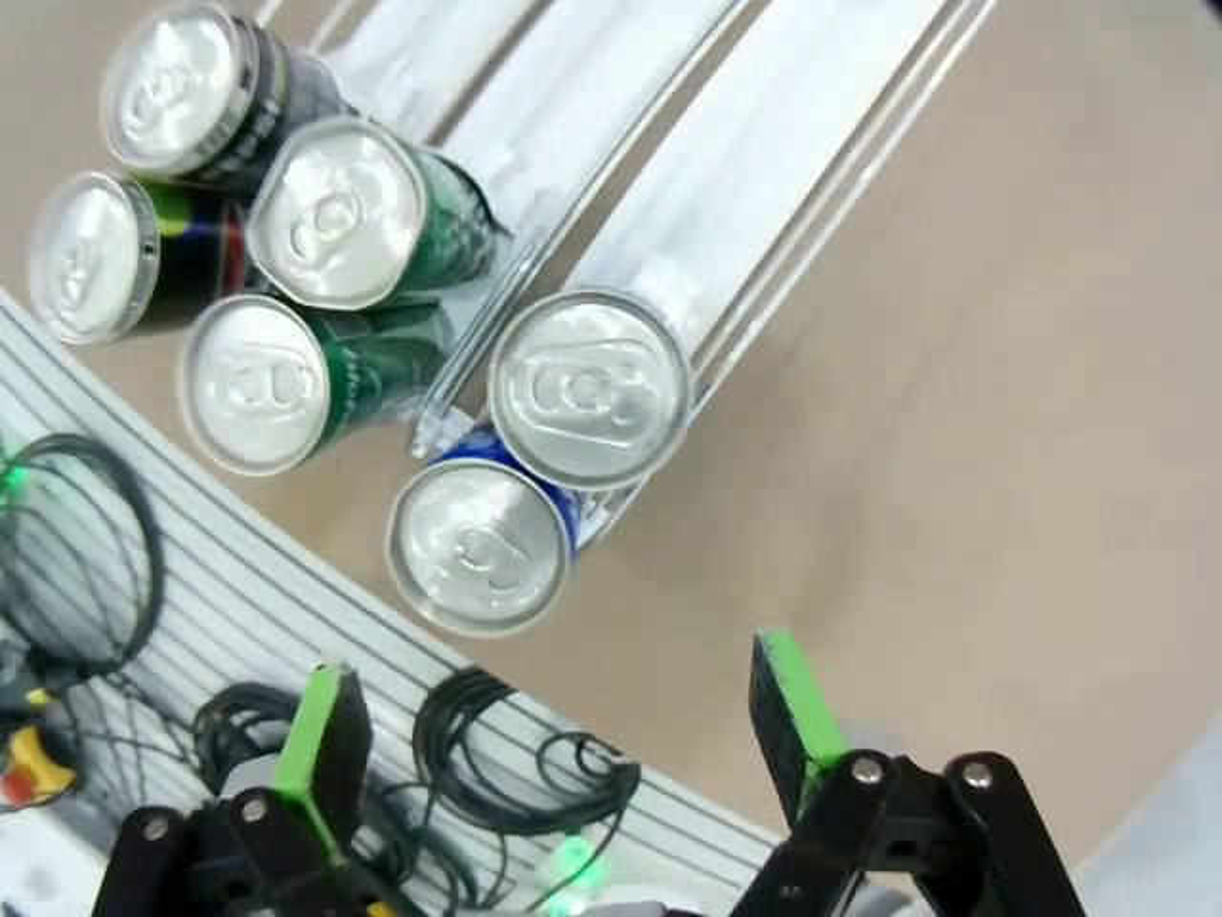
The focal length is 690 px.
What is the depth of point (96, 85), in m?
0.267
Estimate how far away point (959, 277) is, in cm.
28.9
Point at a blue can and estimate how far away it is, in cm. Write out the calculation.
Position in the image: (589, 388)
Edge pixels: (487, 389), (692, 389)
Size in the image = 692 − 487 = 205 px
Real size ≈ 5.0 cm
Distance from the camera = focal length × real size / size in the image = 690 × 5.0 / 205 = 16.8 cm
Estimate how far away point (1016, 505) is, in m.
0.317
